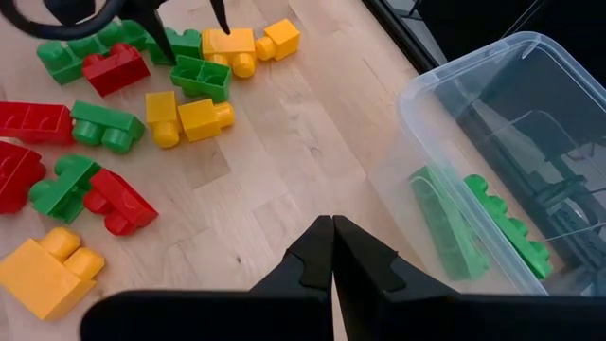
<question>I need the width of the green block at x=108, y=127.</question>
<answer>38 mm</answer>
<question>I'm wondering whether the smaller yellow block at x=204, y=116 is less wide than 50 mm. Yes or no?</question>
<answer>yes</answer>
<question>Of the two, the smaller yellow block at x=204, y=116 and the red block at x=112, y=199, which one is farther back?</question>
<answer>the smaller yellow block</answer>
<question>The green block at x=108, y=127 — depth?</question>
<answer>321 mm</answer>
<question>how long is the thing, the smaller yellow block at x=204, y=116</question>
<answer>57 mm</answer>
